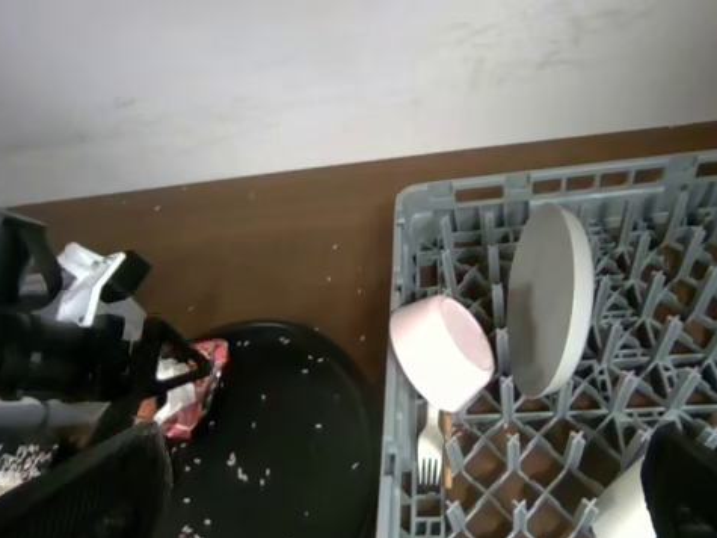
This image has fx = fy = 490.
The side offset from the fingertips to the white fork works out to 31 mm to the right.
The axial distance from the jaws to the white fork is 314 mm.
